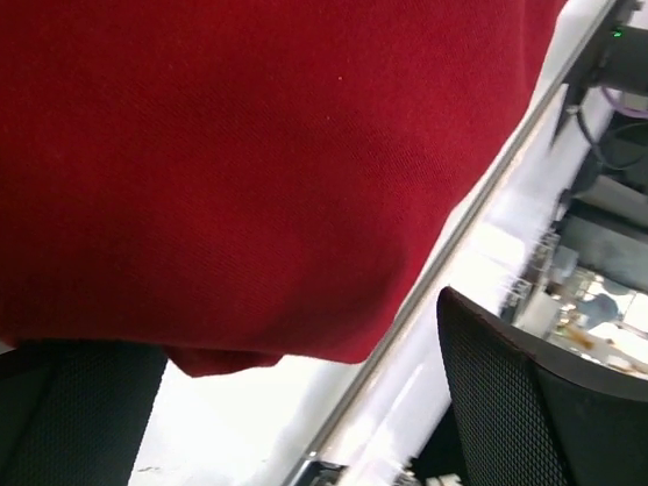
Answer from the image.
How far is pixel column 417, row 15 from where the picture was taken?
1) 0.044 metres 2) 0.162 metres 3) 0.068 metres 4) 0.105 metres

4) 0.105 metres

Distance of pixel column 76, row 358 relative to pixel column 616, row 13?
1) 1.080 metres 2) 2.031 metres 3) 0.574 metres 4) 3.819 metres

3) 0.574 metres

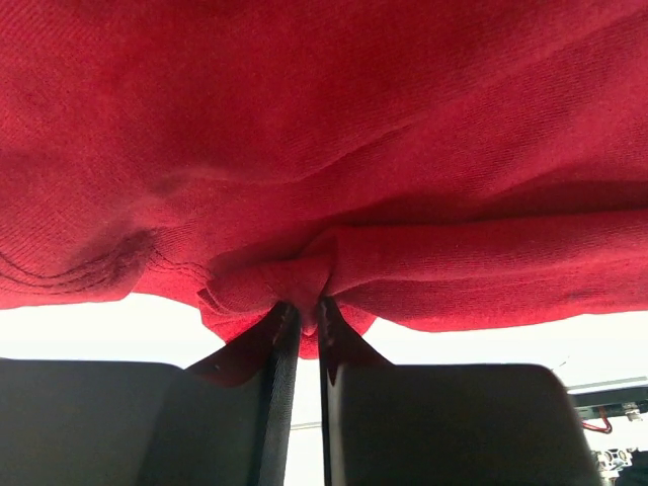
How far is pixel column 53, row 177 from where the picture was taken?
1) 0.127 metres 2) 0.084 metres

2) 0.084 metres

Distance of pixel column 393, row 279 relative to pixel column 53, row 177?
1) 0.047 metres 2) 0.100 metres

2) 0.100 metres

